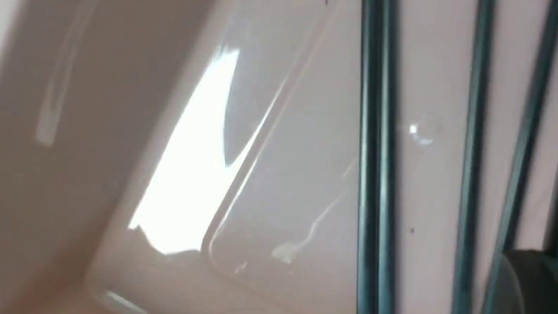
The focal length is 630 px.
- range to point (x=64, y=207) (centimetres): 20.9
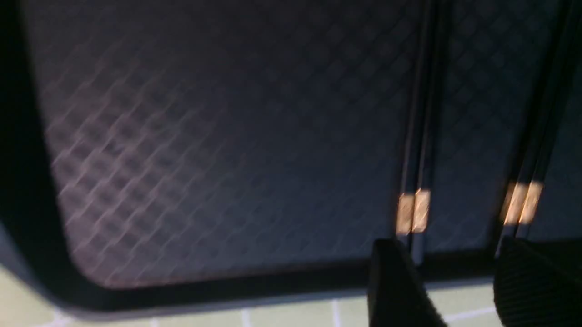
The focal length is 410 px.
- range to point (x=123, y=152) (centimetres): 19.8
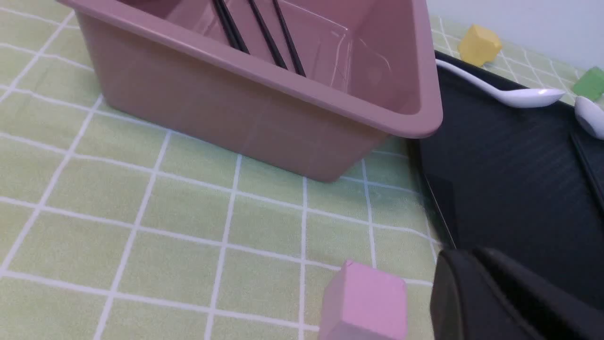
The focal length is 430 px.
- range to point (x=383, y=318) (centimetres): 20.7
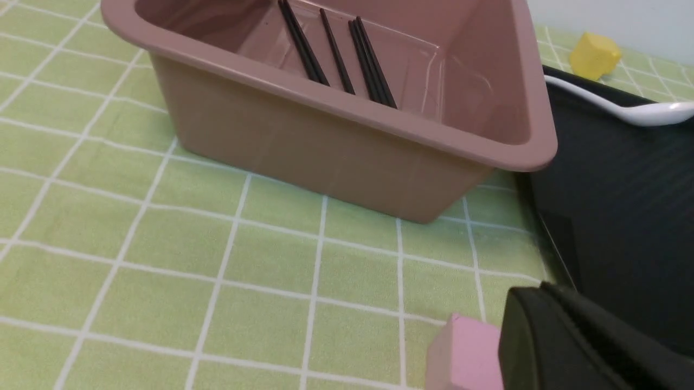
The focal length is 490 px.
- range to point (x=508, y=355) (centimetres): 11.0
